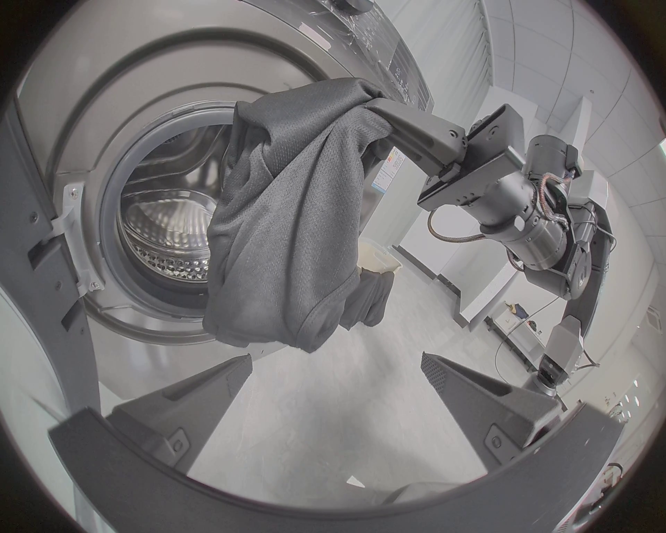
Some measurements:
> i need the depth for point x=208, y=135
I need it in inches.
The depth is 11.8 in.
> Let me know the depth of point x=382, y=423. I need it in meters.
Looks like 0.522 m.
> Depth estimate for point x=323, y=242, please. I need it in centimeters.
Point x=323, y=242 sits about 11.5 cm away.
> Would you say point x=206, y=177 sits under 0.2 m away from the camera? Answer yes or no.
No.
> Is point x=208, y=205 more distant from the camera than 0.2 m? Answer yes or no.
Yes.
